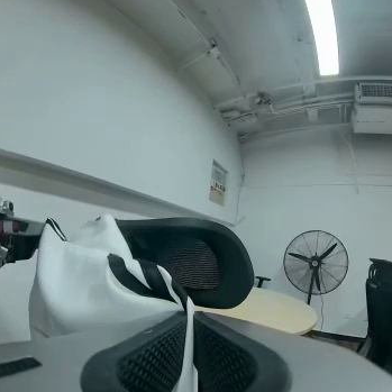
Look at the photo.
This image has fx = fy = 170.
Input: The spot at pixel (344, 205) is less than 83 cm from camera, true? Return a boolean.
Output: false
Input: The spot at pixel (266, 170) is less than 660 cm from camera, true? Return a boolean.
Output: true
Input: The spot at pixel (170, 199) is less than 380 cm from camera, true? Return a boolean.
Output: true
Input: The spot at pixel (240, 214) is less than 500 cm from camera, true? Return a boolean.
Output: true
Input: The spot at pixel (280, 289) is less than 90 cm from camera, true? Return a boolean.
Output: false
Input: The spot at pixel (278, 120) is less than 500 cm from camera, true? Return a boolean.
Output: true
